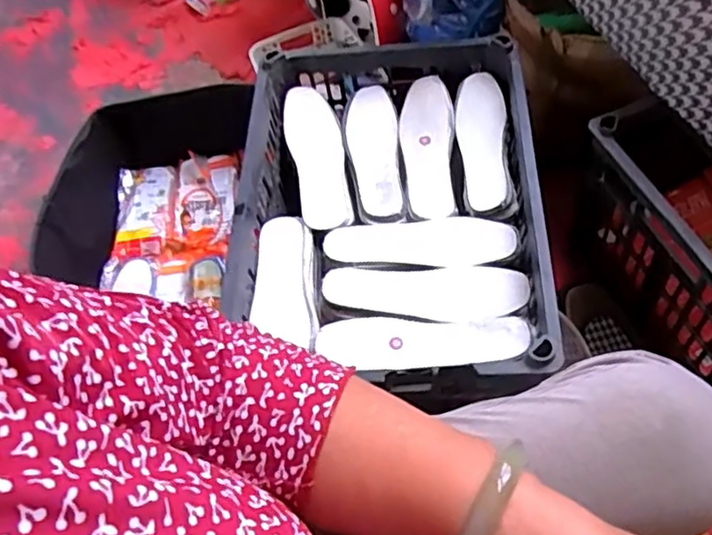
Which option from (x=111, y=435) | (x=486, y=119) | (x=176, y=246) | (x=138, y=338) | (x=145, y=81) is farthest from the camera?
(x=145, y=81)

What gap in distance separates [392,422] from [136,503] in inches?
5.19

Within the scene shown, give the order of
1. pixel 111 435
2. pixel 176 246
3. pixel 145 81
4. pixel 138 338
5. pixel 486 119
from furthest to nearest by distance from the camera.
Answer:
1. pixel 145 81
2. pixel 176 246
3. pixel 486 119
4. pixel 138 338
5. pixel 111 435

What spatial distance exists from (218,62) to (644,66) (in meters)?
0.912

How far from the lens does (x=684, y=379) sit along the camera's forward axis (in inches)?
15.75

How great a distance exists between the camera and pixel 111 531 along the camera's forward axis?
0.675 feet

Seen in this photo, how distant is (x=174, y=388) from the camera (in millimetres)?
291

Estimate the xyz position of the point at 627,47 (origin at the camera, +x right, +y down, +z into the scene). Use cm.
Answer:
(33.0, -26.5, 75.4)

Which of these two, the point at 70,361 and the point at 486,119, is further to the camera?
the point at 486,119

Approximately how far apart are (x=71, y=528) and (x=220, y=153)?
98.0cm

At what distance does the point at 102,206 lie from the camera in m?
1.086

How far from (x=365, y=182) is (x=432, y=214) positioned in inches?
4.07

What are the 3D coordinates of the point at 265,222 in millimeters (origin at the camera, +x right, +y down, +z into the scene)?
(-108, -54, 802)

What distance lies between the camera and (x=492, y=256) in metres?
0.724

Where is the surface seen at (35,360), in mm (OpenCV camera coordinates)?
(-107, 32, 223)

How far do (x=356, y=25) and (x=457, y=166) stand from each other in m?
0.592

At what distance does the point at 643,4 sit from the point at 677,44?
6.1 cm

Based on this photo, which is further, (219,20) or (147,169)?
(219,20)

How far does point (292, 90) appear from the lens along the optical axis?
0.906 metres

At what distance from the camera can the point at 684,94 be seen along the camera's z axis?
68.9 centimetres

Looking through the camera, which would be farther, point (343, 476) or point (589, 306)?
point (589, 306)

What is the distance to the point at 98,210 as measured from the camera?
108.5cm

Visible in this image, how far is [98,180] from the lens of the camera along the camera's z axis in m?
1.071
